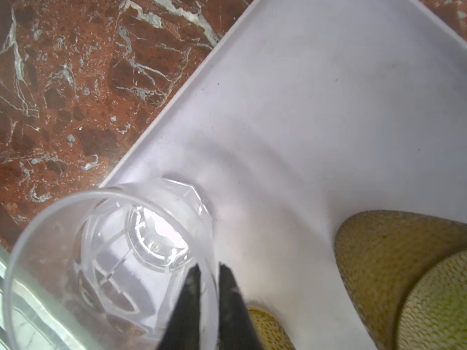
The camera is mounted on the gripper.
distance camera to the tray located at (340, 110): 6 inches
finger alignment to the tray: right: 4 inches / up: 1 inch
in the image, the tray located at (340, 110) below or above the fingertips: above
